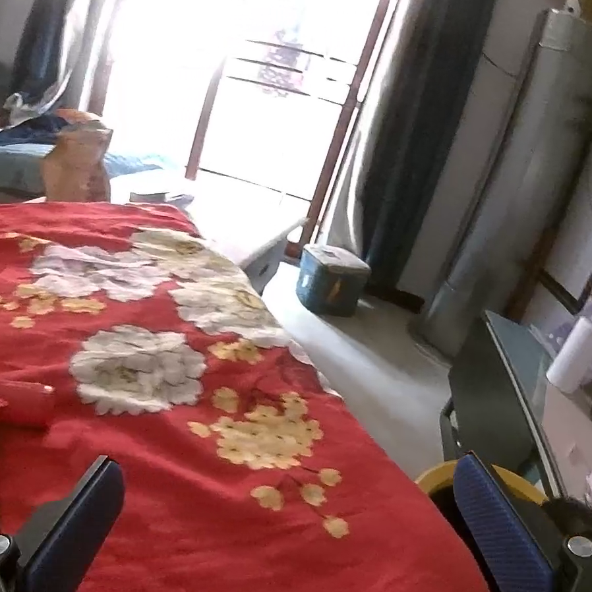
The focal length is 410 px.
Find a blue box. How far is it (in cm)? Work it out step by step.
Location: (333, 277)
Endpoints: (299, 275), (364, 287)
Span in pixels = √((364 - 299)² + (287 - 275)²) = 66 px
True span ≈ 30.1 cm
Distance = focal length × true span / span in pixels = 410 × 30.1 / 66 = 187.0 cm
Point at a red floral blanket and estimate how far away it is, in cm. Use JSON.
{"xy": [275, 590], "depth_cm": 19.3}
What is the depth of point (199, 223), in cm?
114.4
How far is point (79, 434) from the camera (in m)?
0.240
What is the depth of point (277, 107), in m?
2.033
